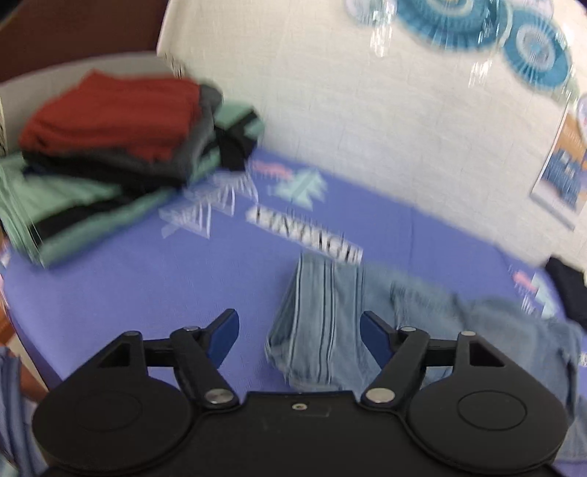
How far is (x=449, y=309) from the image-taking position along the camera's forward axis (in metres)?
0.292

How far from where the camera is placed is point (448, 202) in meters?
0.584

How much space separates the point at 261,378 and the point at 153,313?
11.6 centimetres

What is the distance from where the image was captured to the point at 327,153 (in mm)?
624

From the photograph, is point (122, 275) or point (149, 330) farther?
point (122, 275)

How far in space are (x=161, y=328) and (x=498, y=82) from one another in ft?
2.387

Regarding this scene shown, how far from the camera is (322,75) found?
525 mm

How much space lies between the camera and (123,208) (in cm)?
29.1

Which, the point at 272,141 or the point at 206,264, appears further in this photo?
the point at 272,141

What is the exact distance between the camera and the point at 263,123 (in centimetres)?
58.9

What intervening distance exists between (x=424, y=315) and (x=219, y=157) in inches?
16.32

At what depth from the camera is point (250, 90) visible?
59.1 centimetres

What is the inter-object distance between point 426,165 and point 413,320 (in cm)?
43.8

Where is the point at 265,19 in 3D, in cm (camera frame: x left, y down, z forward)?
(8.5, -55.2, 47.7)

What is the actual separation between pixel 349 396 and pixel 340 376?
0.489 ft

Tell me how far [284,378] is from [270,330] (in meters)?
0.044

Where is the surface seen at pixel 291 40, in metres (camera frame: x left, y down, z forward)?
(0.022, -0.482, 0.497)

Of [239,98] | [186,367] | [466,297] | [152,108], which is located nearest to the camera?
[186,367]

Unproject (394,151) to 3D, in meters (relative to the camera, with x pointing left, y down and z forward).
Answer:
(-0.213, -0.224, 0.570)

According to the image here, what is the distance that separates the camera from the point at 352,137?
58.4 cm

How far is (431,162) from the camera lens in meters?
0.552

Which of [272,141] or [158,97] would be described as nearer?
[158,97]

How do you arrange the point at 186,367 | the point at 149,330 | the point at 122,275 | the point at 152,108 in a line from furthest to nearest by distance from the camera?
the point at 152,108 > the point at 122,275 > the point at 149,330 > the point at 186,367
